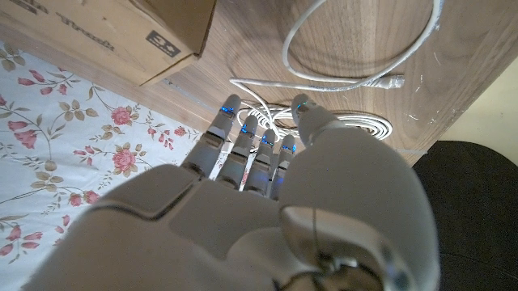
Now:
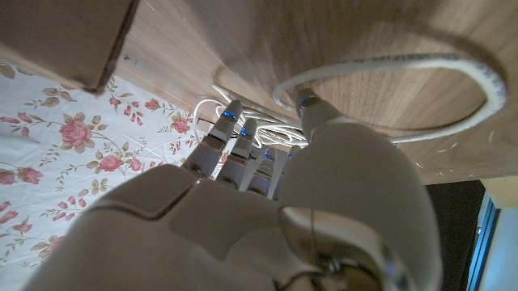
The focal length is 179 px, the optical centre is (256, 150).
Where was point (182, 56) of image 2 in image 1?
[216, 64]
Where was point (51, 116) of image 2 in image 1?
[107, 147]
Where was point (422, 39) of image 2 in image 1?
out of view
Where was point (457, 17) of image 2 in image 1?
out of view
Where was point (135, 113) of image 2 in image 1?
[167, 140]
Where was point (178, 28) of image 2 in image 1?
[218, 39]
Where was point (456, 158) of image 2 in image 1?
[431, 93]
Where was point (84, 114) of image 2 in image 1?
[130, 143]
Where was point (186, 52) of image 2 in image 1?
[220, 58]
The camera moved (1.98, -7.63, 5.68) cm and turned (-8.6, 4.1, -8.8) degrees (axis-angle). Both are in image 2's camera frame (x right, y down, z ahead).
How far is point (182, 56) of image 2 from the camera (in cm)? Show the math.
In image 1: (216, 64)
Lens distortion: small, but non-square pixels can throw off triangulation
Depth ≈ 18.5 cm
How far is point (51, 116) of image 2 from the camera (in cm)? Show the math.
In image 1: (107, 147)
Lens distortion: small
With the camera's turn undone = (107, 147) rotated by (8.6, -4.1, 8.8) degrees = (84, 93)
Shift in x = 84 - 51 = 33 px
Pixels from centre = 84 - 256 = -172 px
Depth = (focal length * move right - pixels from centre * move ahead) / shift = (179 * 1.98 - (-172) * 5.68) / 33 = (354.42 - (-976.96)) / 33 = 1331.38 / 33 = 40.3 cm
